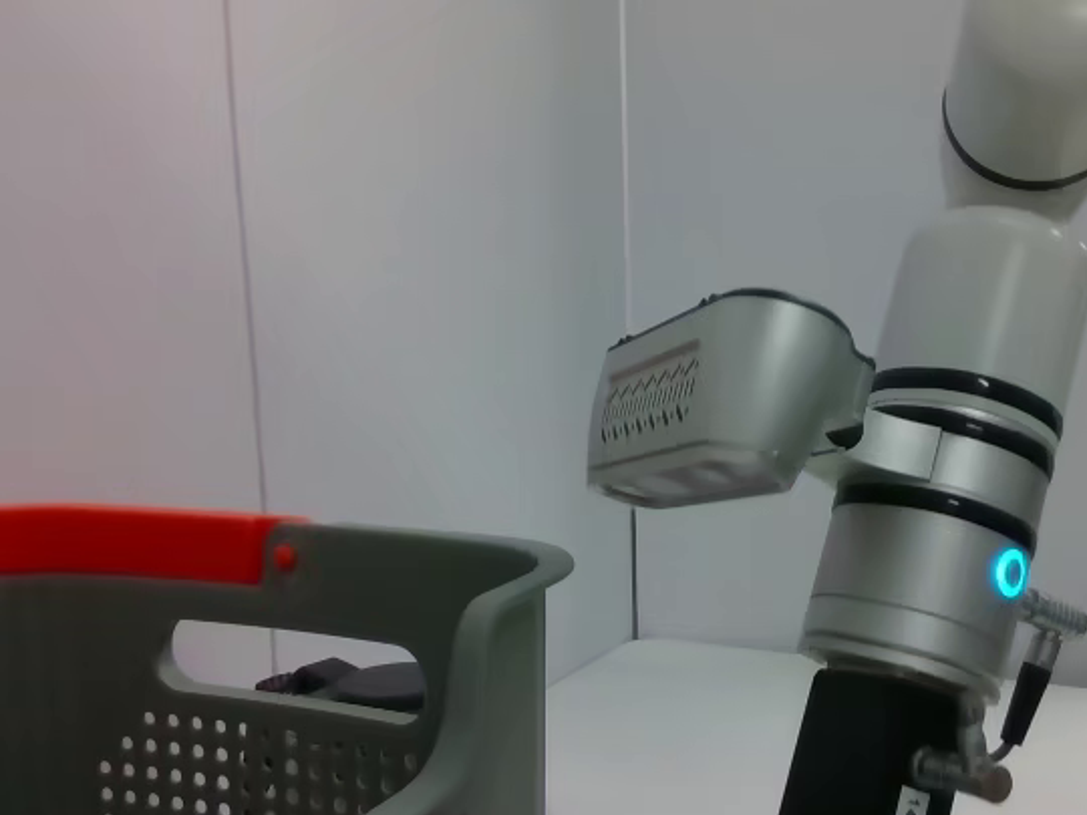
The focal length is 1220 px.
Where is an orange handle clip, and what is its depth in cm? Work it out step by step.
Pixel: (141, 540)
Endpoints: (148, 576), (151, 508)
Size in pixels = √((151 − 148)² + (576 − 508)²) = 68 px
Physical size ≈ 2.4 cm
Depth = focal length × physical size / size in pixels = 1220 × 2.4 / 68 = 43.1 cm
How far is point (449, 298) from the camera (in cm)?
71.9
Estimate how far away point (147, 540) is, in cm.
42.9
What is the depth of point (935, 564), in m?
0.336
